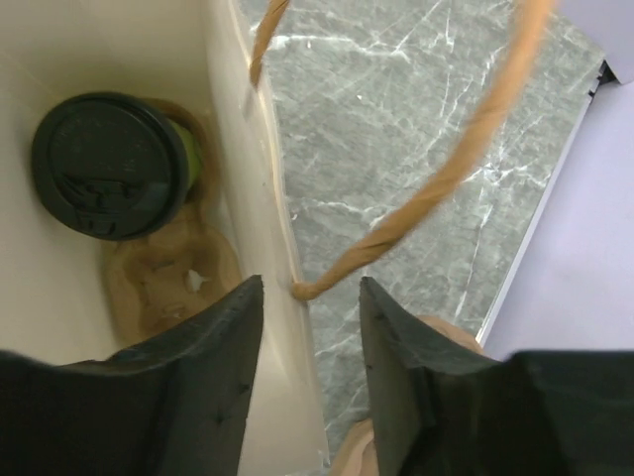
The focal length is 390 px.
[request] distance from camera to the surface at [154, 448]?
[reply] From the lens, the surface at [154, 448] is about 6.4 centimeters away.
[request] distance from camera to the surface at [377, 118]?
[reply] From the lens, the surface at [377, 118] is about 43.7 centimeters away.
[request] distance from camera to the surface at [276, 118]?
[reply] From the lens, the surface at [276, 118] is about 40.6 centimeters away.
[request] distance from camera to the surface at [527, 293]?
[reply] From the lens, the surface at [527, 293] is about 48.6 centimeters away.
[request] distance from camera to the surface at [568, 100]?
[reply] From the lens, the surface at [568, 100] is about 51.3 centimeters away.
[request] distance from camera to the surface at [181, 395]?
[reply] From the lens, the surface at [181, 395] is about 6.9 centimeters away.
